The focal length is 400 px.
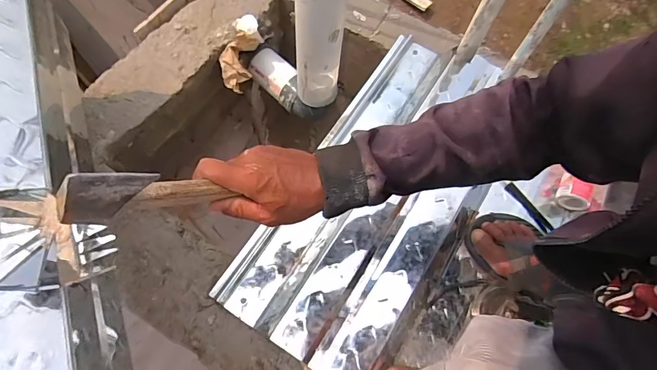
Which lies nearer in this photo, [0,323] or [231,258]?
[0,323]

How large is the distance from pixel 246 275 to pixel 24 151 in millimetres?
339

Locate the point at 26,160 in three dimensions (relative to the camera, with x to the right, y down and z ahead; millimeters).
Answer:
(-270, -22, 357)

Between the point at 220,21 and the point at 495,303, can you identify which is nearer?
the point at 495,303

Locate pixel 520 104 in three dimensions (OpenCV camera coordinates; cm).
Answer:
(17.2, -7.2, 35.7)

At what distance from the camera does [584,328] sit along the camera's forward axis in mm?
203

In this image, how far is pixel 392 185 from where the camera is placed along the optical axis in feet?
1.27

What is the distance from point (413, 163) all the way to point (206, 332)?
410mm

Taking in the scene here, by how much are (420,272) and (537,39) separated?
0.40 metres

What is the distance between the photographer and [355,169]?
1.223ft

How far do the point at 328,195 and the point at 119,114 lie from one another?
1.683 ft

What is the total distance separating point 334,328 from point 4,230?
392 mm

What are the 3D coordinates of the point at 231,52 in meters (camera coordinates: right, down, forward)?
(-0.188, -0.255, 0.770)

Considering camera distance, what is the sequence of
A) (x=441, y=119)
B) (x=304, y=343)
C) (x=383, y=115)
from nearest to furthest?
(x=441, y=119), (x=304, y=343), (x=383, y=115)

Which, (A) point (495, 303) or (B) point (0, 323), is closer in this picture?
(B) point (0, 323)

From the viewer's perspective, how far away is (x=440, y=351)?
1.929ft

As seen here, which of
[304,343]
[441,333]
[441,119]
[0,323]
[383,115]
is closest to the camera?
[0,323]

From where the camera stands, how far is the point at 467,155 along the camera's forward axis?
1.211 feet

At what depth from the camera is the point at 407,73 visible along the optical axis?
0.77 metres

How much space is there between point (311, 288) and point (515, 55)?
0.50 m

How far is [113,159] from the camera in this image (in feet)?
2.27

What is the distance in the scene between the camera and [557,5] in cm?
56.2

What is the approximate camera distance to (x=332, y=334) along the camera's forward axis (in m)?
0.55
